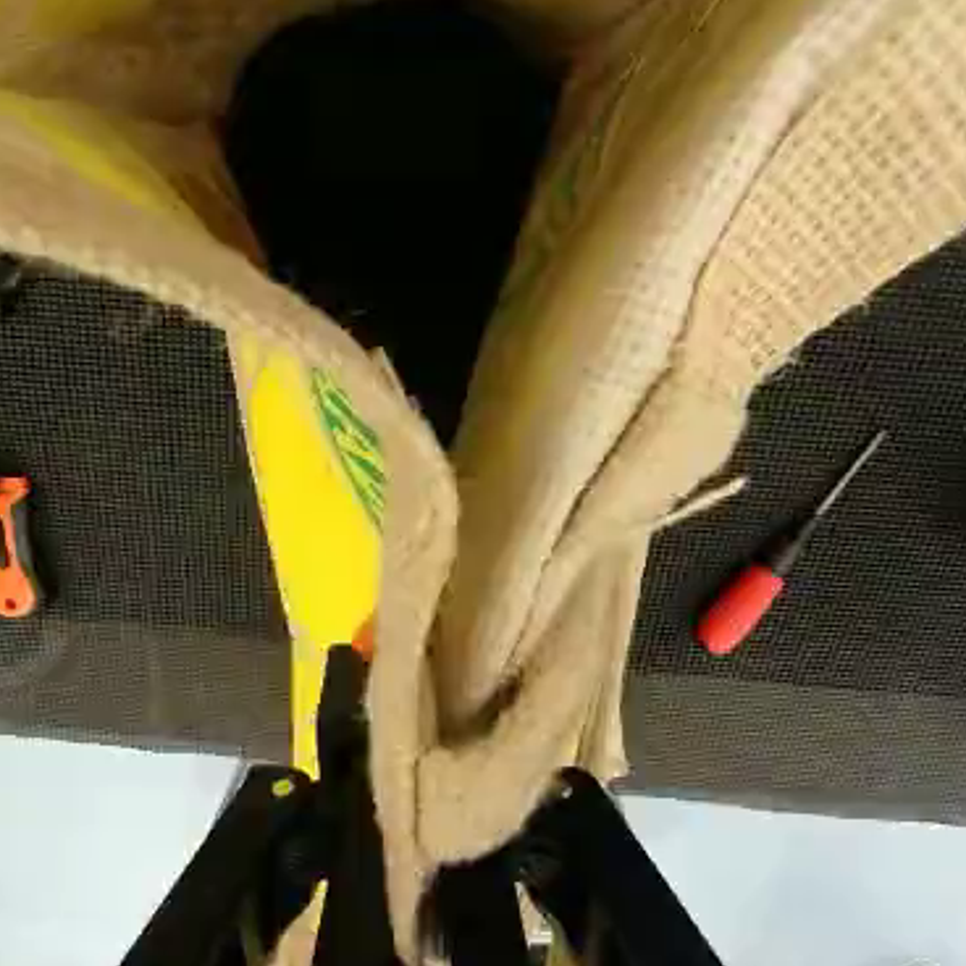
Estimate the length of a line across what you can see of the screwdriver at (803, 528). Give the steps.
True size: about 17.1 cm
Endpoints: (706, 649), (883, 431)
Size in the image = sqrt((883 - 706)^2 + (649 - 431)^2) = 281 px
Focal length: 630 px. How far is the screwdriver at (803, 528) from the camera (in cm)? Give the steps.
Depth = focal length * true size / size in the image = 630 * 17.1 / 281 = 38.3 cm
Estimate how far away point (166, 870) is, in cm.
145.1
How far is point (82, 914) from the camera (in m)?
1.52
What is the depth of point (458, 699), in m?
0.11
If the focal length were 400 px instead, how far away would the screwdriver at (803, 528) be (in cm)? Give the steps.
Depth = focal length * true size / size in the image = 400 * 17.1 / 281 = 24.3 cm
